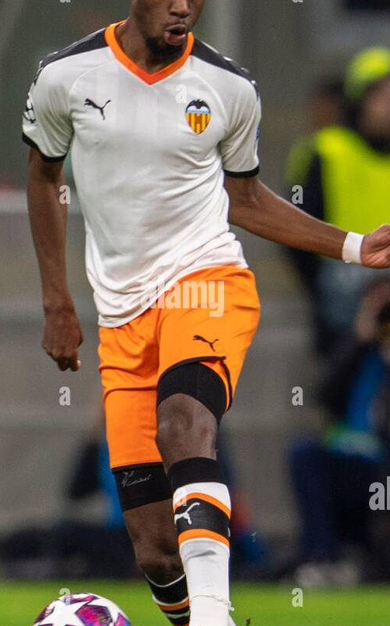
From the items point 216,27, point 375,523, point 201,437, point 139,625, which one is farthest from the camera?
point 216,27

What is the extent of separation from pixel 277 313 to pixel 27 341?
1686mm

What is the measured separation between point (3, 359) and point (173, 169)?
792cm

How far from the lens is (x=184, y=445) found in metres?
6.25

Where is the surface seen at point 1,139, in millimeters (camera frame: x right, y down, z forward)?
(-1440, -1293, 15856)

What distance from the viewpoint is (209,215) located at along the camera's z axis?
21.9ft

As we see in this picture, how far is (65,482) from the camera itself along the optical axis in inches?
555

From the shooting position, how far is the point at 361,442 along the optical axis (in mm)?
12906

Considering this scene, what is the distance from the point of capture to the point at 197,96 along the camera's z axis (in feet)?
21.7

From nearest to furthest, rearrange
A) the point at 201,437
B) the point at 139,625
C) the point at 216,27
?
the point at 201,437
the point at 139,625
the point at 216,27

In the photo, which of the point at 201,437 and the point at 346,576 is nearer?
the point at 201,437

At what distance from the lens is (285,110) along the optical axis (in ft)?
53.5

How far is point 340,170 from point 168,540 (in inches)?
268

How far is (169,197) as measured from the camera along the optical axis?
658 centimetres

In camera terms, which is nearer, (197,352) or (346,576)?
(197,352)

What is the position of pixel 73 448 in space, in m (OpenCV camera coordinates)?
(-0.81, 0.90, 14.22)

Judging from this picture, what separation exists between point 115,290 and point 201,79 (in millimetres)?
710

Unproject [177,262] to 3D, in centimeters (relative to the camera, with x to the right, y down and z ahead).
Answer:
(-5, -16, 656)

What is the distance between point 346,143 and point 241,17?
3.05m

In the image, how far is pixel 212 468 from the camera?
6.25 metres

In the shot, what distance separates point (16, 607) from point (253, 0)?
6.16 meters

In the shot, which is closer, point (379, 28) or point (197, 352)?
point (197, 352)

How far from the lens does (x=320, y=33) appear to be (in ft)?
54.8
